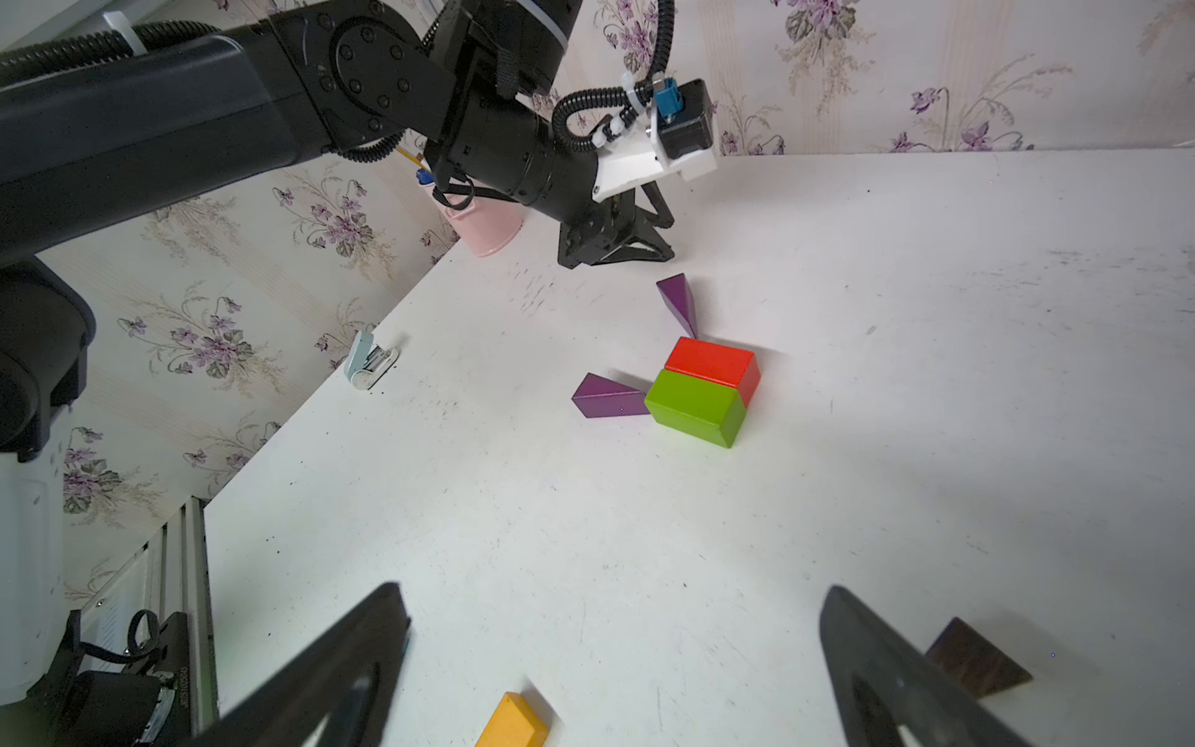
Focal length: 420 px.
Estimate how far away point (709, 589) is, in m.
0.244
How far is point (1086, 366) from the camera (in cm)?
22.6
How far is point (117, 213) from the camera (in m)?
0.204
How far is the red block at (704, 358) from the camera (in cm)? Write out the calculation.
Real span ≈ 6.3 cm
Edge pixels: (676, 346), (758, 383)
Span in the image = √((758 - 676)² + (383 - 346)²) = 90 px
Depth = focal length · real span / span in the image = 420 · 6.3 / 90 = 29.4 cm
